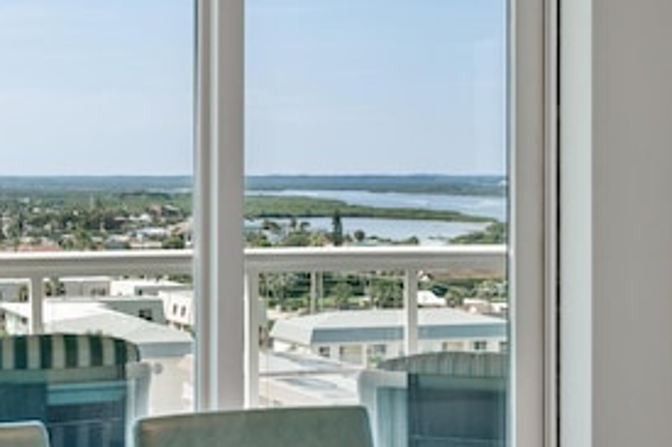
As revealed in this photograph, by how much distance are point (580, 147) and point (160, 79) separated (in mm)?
1000

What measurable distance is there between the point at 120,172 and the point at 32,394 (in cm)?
52

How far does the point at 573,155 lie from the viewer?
365cm

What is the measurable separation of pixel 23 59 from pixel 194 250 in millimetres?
566

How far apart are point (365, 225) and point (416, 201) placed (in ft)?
0.47

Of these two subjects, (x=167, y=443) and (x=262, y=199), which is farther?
(x=262, y=199)

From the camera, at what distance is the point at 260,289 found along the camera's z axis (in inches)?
136

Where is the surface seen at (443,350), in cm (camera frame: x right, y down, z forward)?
(25, 30, 366)

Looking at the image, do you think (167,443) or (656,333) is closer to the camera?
(167,443)

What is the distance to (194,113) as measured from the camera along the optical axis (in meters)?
3.39

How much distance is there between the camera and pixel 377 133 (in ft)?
11.7

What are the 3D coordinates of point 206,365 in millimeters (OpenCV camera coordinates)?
(-289, 316, 3404)

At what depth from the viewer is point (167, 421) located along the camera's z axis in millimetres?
2455

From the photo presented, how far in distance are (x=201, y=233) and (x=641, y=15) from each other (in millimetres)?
1152

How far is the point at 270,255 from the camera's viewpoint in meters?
3.46

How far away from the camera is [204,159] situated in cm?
338

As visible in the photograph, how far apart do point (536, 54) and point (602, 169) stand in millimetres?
334

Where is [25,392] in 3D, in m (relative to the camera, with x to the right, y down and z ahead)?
(-0.67, 0.36, 3.26)

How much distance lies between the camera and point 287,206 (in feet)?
11.4

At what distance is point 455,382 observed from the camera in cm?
367
